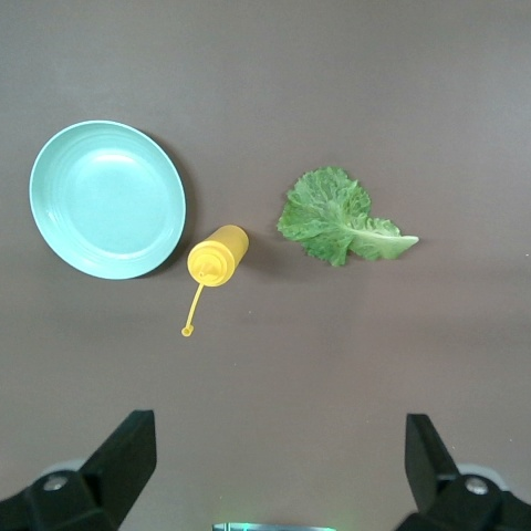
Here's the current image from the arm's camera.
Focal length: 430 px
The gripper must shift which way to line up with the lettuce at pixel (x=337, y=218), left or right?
right
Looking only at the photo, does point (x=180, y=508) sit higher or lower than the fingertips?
lower
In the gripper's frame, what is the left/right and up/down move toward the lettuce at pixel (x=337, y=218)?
right: 4.7 cm, then up: 7.7 cm
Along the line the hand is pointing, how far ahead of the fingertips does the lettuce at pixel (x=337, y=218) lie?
38.8 cm
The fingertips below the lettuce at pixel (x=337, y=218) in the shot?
yes
